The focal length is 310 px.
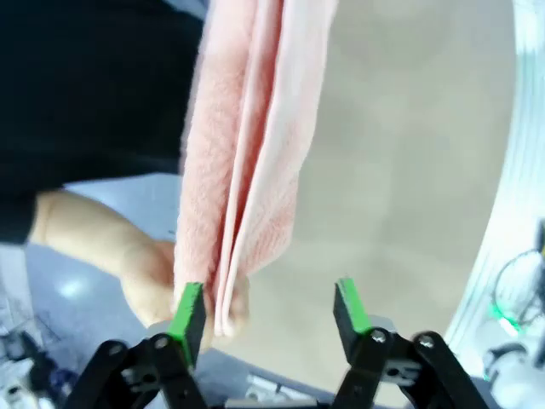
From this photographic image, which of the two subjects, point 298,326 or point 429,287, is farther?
point 298,326

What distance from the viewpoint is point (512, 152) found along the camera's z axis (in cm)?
58.0

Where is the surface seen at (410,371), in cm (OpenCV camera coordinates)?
(4.9, 5.8, 9.2)

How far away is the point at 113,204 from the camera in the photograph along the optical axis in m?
1.968

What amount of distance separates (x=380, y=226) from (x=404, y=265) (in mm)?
96

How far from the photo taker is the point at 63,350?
8.577ft

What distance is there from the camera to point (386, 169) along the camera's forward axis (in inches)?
22.09

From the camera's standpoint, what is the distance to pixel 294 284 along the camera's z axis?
66.0cm

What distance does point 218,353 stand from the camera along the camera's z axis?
1.879 meters

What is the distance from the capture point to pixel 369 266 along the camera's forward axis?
23.68 inches

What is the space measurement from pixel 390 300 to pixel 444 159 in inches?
12.02

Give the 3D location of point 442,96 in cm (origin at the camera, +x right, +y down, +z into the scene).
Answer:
(32.5, -21.5, 50.0)

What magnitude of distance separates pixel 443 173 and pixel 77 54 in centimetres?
64.0

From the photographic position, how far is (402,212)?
1.851ft

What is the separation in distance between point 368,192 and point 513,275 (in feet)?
1.598

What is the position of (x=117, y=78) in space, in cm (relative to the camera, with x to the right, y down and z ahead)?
(-23.4, -19.8, 39.8)

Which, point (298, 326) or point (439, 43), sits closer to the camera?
point (439, 43)

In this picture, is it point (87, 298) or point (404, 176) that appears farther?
point (87, 298)

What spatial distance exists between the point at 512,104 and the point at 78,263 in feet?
9.246

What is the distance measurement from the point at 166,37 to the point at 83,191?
2.046 meters

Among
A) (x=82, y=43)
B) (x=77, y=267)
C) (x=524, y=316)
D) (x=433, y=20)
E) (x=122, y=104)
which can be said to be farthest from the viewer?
(x=77, y=267)

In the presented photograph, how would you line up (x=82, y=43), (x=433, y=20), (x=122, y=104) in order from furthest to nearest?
1. (x=433, y=20)
2. (x=122, y=104)
3. (x=82, y=43)

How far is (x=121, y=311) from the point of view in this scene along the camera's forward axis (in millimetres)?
2123
